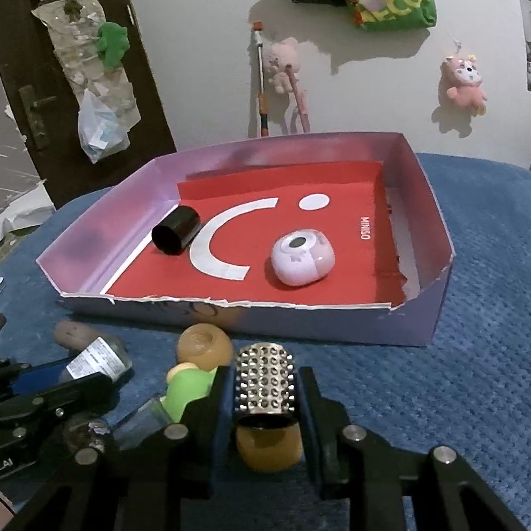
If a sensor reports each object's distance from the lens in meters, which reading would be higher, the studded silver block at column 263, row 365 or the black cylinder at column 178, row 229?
the black cylinder
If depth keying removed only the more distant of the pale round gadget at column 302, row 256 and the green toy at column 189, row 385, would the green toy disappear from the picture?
no
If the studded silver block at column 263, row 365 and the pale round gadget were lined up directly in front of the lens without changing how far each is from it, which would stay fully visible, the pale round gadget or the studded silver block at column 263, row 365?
the studded silver block
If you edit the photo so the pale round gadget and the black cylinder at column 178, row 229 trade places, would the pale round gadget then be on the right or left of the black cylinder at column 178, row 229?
left
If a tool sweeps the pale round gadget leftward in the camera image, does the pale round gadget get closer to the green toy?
yes
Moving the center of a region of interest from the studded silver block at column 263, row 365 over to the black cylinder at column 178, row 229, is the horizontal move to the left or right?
left
